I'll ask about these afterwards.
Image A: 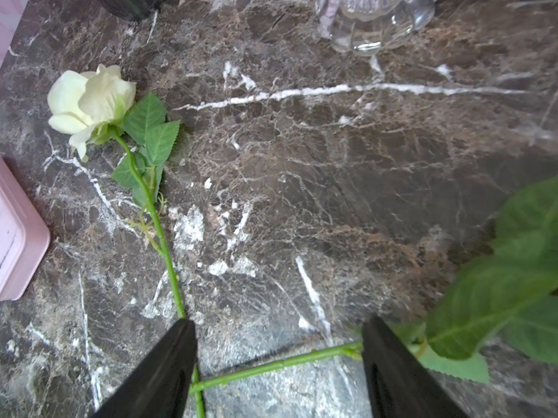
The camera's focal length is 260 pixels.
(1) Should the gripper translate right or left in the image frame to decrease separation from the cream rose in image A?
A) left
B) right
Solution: A
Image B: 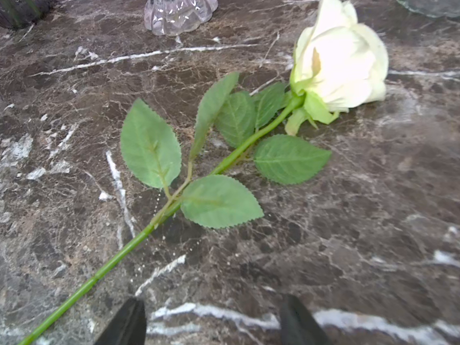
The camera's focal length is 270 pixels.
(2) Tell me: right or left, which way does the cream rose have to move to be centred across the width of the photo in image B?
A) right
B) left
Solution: B
